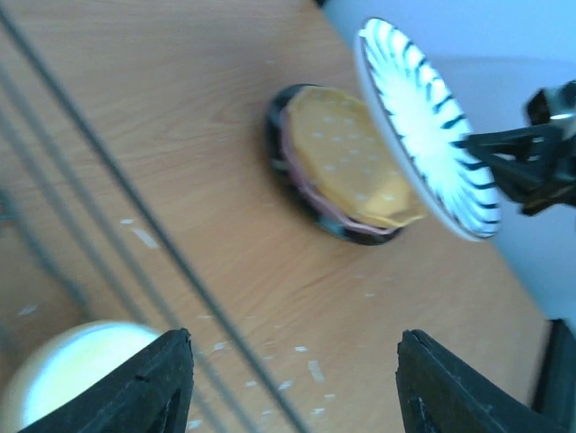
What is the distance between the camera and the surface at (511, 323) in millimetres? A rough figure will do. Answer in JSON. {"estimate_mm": 545}
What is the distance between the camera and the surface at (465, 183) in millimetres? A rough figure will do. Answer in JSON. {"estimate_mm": 330}
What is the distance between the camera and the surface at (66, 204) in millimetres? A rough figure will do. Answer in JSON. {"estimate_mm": 278}
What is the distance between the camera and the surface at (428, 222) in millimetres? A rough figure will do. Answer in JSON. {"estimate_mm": 540}
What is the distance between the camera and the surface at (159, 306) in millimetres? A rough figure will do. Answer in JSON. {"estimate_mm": 283}
